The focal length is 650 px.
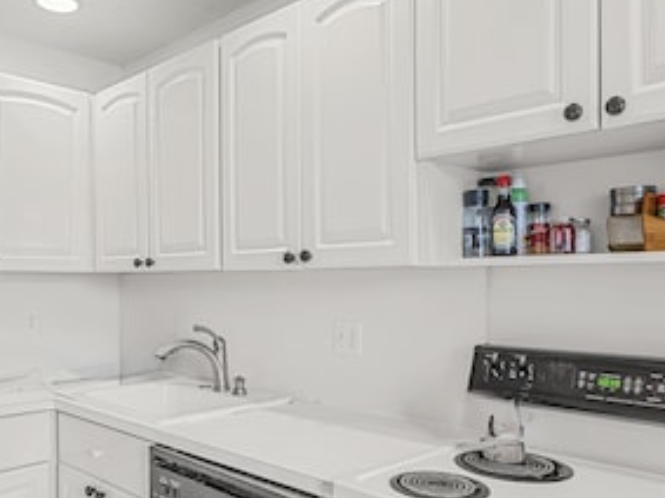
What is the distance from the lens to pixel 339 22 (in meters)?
1.85

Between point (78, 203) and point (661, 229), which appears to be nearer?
point (661, 229)

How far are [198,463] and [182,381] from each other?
3.57 ft

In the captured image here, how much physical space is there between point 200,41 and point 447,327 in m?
1.70

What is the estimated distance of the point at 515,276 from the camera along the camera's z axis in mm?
1818

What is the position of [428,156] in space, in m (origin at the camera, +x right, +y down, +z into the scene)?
(0.23, -0.23, 1.66)

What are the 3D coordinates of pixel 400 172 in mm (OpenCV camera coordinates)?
(165, -191, 1696)

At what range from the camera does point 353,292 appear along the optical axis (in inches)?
86.2

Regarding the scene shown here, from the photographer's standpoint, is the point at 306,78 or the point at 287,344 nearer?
the point at 306,78

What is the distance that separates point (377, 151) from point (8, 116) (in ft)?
5.12

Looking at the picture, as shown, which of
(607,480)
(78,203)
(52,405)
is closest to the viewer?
(607,480)

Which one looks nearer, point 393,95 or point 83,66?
point 393,95

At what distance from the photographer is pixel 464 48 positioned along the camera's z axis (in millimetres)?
1591

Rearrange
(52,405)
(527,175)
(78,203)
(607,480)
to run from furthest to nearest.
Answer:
(78,203) > (52,405) > (527,175) > (607,480)

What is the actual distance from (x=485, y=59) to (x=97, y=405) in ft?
5.24

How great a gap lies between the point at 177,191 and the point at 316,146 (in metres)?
0.68

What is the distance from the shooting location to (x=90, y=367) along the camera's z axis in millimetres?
2970

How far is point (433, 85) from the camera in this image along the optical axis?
164cm

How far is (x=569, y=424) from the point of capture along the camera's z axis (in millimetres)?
1667

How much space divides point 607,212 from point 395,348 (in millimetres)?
732

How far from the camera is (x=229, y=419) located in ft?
6.57

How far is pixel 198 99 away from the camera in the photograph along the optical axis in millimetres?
2246

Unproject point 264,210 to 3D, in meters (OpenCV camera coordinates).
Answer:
(-0.22, -0.12, 2.03)
